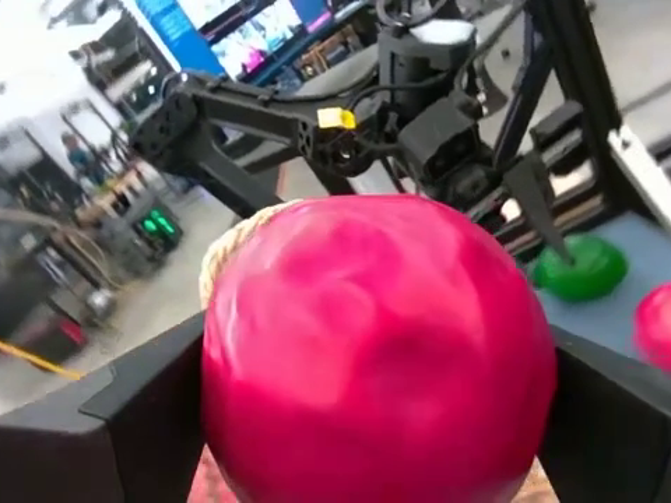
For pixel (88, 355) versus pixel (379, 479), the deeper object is pixel (88, 355).
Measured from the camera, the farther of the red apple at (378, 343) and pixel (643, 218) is pixel (643, 218).
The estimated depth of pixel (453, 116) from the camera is 32.7 centimetres.
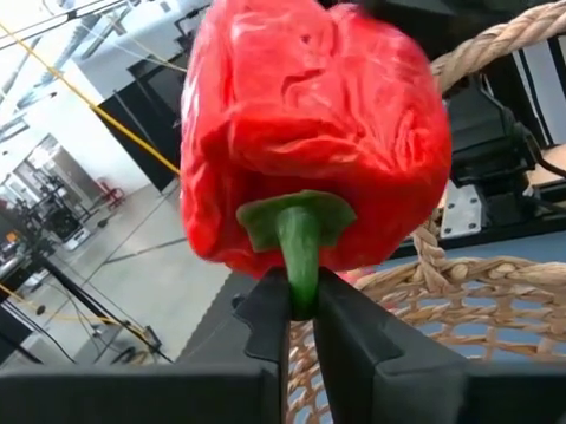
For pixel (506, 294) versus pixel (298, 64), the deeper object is pixel (506, 294).
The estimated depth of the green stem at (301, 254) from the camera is 9.8 centimetres.
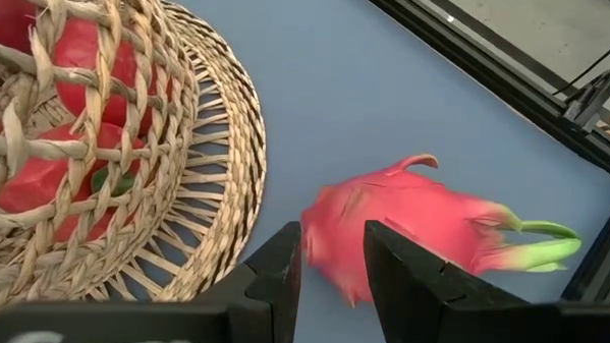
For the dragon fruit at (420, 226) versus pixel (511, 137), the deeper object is pixel (511, 137).
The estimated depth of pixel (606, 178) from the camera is 29.4 centimetres.
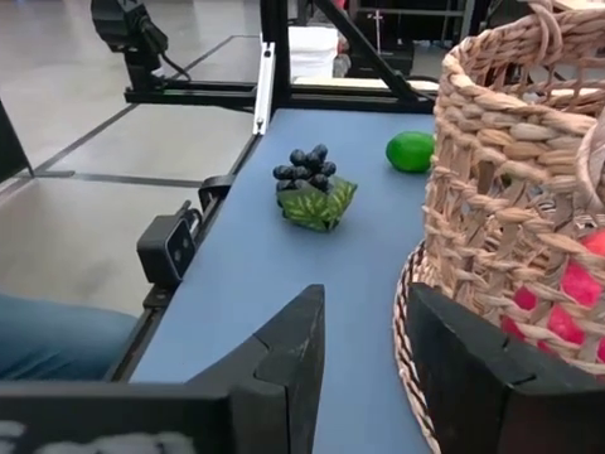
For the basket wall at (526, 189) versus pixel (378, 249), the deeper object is pixel (378, 249).
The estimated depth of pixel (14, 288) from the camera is 154.2 centimetres.
